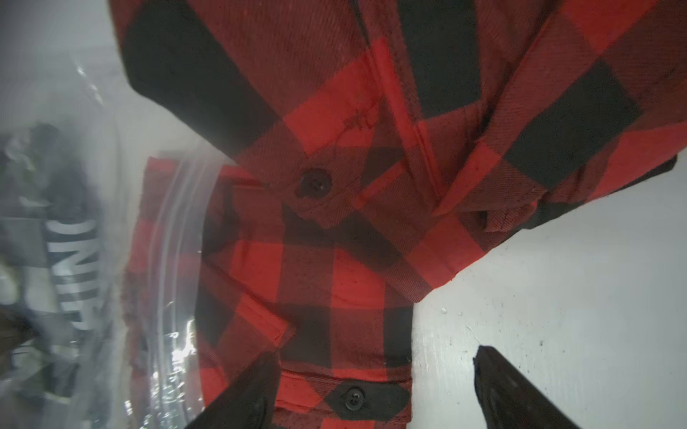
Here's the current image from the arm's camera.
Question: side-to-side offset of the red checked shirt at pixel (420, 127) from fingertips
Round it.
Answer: Best guess: 1 in right.

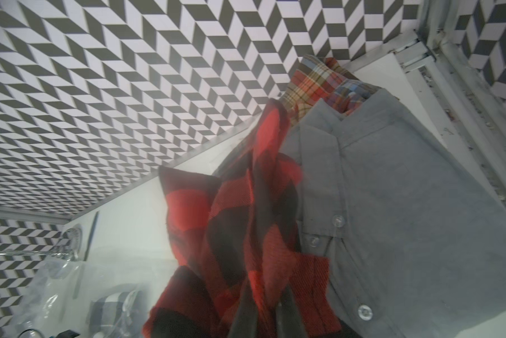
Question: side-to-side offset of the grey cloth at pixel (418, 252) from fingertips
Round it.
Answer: Best guess: 5 in right.

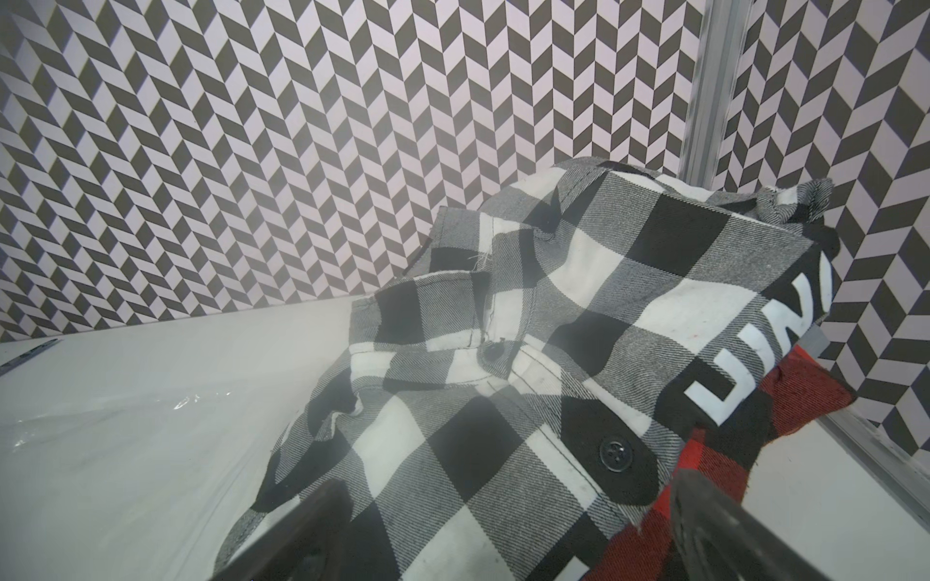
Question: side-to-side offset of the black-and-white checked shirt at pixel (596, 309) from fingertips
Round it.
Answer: Best guess: 3 in right.

